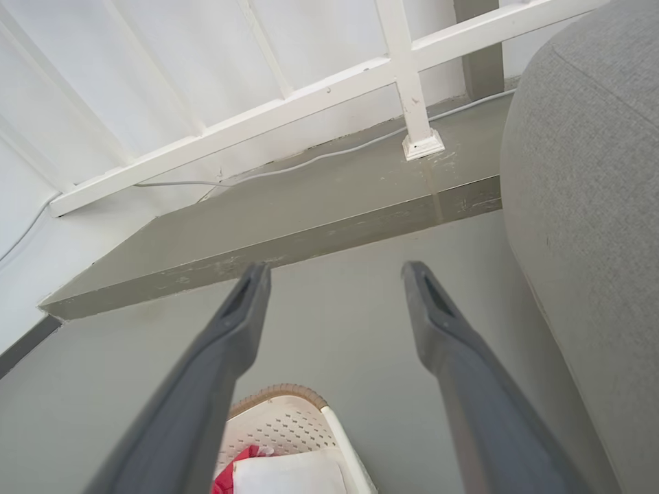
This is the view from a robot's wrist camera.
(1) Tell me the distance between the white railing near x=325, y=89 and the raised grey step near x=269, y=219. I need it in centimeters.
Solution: about 26.9cm
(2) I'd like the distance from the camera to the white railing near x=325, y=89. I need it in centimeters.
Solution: about 56.2cm
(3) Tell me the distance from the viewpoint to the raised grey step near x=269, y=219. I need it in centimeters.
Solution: about 68.6cm
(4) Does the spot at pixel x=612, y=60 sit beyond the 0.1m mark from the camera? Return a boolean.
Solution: true
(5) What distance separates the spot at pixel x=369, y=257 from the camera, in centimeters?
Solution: about 59.9cm
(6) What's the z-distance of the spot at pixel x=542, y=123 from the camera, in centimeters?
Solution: about 24.2cm
